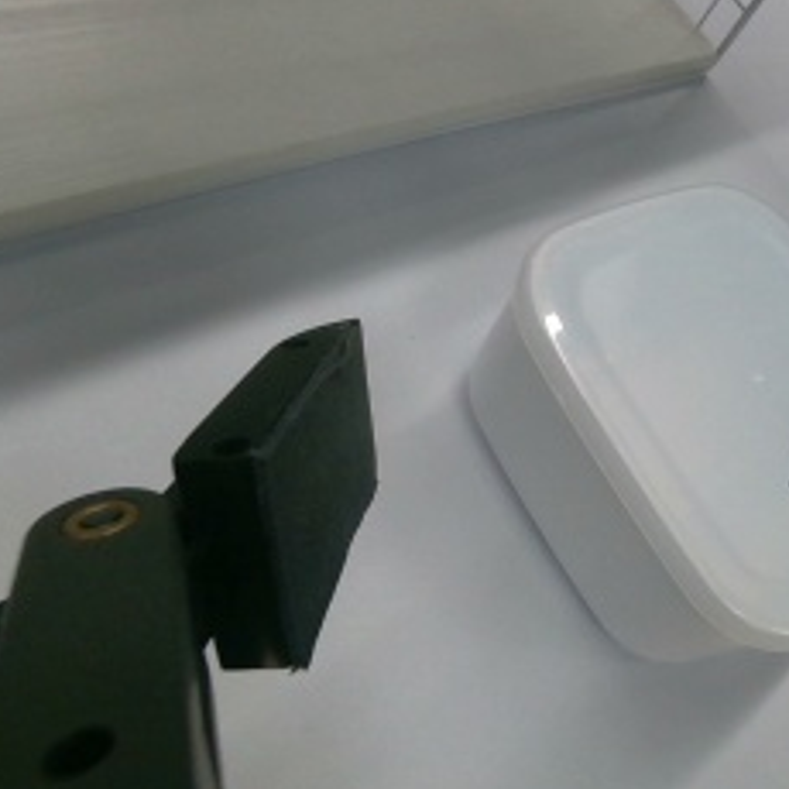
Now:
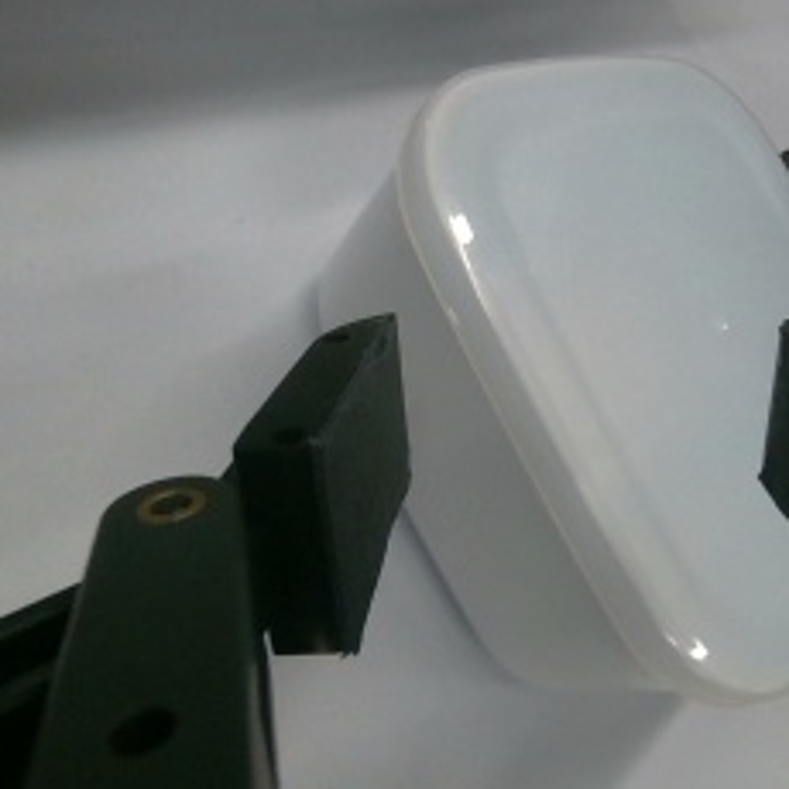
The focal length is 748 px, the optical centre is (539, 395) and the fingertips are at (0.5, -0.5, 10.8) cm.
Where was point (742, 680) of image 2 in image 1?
out of view
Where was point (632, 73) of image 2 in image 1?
[690, 200]
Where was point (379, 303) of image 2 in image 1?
[508, 386]
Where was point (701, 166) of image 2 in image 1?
[742, 262]
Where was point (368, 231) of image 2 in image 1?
[499, 335]
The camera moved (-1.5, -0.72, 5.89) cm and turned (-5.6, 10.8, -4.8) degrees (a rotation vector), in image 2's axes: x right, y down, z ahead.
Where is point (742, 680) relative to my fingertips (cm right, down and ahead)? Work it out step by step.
In image 1: out of view, so can't triangulate
Estimated depth ≈ 12.2 cm
Right of the camera = (x - centre x) · depth / focal length = (742 - 539) · 12.2 / 748 = 3.3 cm
Down from the camera = (y - centre y) · depth / focal length = (680 - 395) · 12.2 / 748 = 4.6 cm
From the fingertips = (right, down, depth) - fingertips = (3.3, 4.6, 12.2) - (0.5, -0.5, 10.8) = (2.8, 5.1, 1.4) cm
Between the fingers? no
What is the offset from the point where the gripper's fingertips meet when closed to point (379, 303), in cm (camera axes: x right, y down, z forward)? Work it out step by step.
In image 1: (508, 386)
Lens distortion: small, but the point shifts too little to triangulate reliably
Estimated depth ≈ 13.9 cm
Right of the camera = (x - centre x) · depth / focal length = (379 - 539) · 13.9 / 748 = -3.0 cm
Down from the camera = (y - centre y) · depth / focal length = (303 - 395) · 13.9 / 748 = -1.7 cm
From the fingertips = (right, down, depth) - fingertips = (-3.0, -1.7, 13.9) - (0.5, -0.5, 10.8) = (-3.5, -1.2, 3.1) cm
Between the fingers? no
